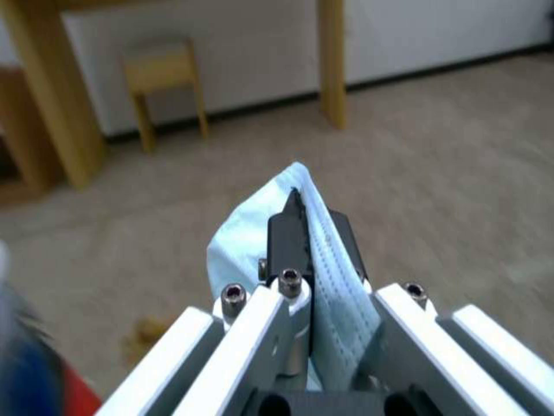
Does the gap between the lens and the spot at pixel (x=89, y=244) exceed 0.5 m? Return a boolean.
True
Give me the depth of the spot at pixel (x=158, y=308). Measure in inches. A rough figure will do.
Relative to the camera, the spot at pixel (x=158, y=308) sits at a depth of 31 in.
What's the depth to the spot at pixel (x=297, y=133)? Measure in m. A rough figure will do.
Measured from the camera, the spot at pixel (x=297, y=133) is 1.51 m away.
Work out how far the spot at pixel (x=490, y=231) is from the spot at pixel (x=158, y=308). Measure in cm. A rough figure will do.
In the real scene, the spot at pixel (x=490, y=231) and the spot at pixel (x=158, y=308) are separated by 97 cm, point to point.
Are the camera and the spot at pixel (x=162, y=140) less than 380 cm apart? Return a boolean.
True
